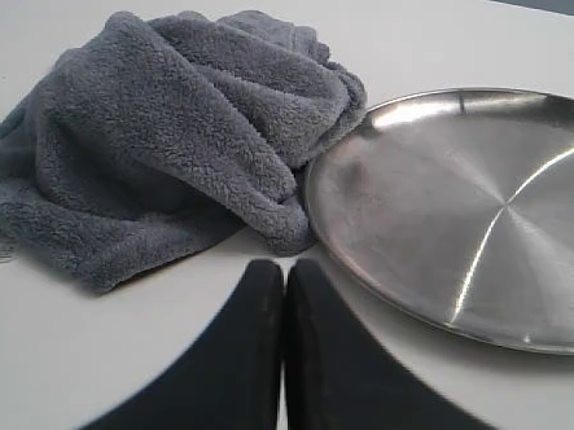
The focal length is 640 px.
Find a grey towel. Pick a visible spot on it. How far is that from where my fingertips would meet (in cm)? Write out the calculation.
Where the fingertips would meet: at (284, 339), depth ≈ 12.0 cm
Grey towel: at (166, 134), depth ≈ 36.2 cm
Forward = object depth − fingertip depth = 36.2 − 12.0 = 24.2 cm
Right of the fingertips ≈ -6.4 cm
Down from the fingertips ≈ -4.9 cm
Distance = √(forward² + right² + down²) = √(24.2² + (-6.4)² + (-4.9)²) = 25.5 cm
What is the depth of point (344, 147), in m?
0.462
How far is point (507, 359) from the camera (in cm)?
32.0
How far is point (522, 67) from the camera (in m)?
0.574
